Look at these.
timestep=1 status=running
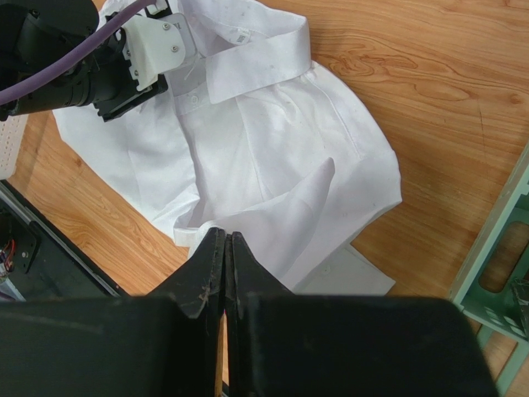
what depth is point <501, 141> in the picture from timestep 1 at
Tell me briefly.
Close to 0.304 m.

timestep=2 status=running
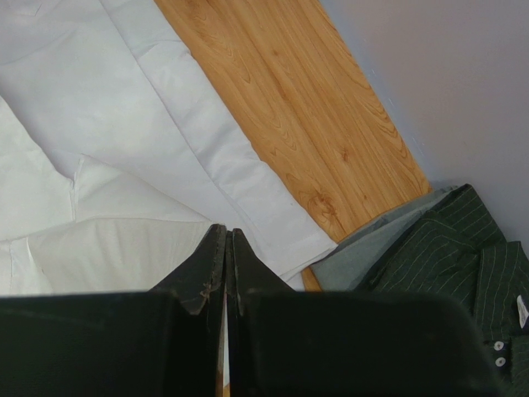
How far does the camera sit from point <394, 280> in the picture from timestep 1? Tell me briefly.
Looks like 0.329 m.

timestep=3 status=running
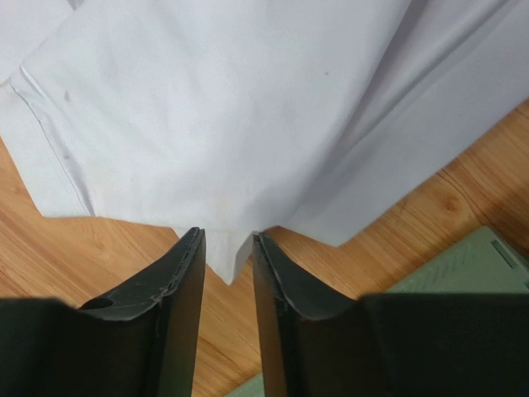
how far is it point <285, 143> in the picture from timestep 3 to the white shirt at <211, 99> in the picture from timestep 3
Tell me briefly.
Estimated: 0.045 m.

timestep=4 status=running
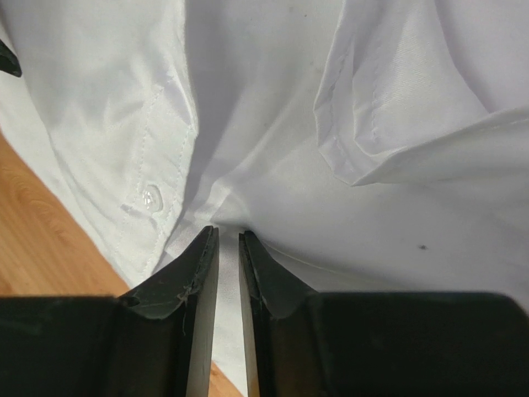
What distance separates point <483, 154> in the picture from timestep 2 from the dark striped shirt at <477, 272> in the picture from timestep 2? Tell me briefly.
~0.132 m

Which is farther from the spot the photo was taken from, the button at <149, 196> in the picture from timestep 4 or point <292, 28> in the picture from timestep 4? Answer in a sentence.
The button at <149, 196> in the picture from timestep 4 is further.

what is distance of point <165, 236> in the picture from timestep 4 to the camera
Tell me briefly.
Estimated at 0.163 m.

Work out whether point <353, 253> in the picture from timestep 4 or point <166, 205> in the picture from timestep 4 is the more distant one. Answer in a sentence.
Point <166, 205> in the picture from timestep 4 is the farther one.

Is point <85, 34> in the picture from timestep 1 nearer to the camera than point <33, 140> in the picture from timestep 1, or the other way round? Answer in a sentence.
Point <85, 34> in the picture from timestep 1 is nearer the lens.

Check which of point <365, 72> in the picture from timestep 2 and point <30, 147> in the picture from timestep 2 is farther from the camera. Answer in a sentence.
Point <365, 72> in the picture from timestep 2 is the more distant one.

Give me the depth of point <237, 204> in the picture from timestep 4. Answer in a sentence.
It's 0.142 m away.

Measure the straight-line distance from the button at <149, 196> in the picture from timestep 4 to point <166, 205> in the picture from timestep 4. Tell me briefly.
0.009 m or so.

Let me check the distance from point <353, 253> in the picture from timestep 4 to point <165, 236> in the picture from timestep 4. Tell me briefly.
Just about 0.084 m.

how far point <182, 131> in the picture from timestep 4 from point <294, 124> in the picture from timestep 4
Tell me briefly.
0.044 m

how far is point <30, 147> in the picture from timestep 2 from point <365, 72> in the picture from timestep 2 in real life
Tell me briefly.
Just about 0.403 m.

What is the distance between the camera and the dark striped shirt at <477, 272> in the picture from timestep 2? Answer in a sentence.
It's about 0.417 m away.

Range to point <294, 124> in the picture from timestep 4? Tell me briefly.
About 0.122 m from the camera.

